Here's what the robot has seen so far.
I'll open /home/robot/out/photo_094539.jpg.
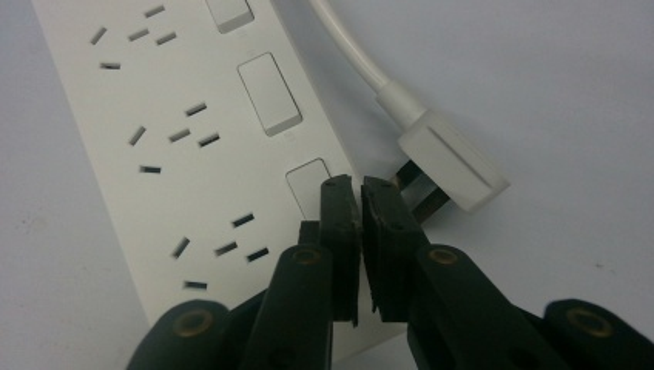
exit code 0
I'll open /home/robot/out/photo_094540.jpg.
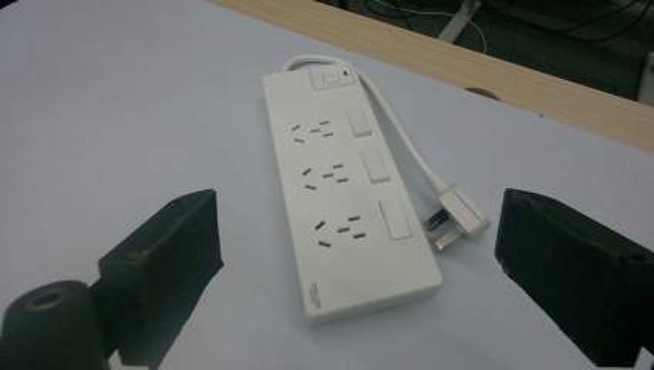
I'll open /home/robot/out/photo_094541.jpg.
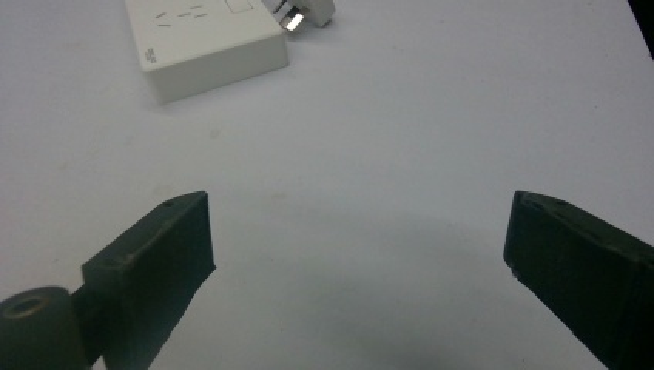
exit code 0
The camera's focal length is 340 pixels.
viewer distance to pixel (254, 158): 0.178 m
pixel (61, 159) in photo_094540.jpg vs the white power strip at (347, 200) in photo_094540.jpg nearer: The white power strip at (347, 200) in photo_094540.jpg
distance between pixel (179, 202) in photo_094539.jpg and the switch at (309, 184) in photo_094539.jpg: 0.046 m
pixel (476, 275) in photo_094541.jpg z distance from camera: 0.138 m
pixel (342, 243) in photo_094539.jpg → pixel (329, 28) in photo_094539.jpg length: 0.087 m
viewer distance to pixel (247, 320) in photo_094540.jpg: 0.213 m
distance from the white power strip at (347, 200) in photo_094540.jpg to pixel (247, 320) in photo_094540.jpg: 0.101 m
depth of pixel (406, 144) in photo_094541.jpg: 0.181 m
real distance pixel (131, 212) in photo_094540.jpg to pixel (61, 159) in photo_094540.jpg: 0.094 m
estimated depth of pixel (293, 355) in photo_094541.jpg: 0.122 m
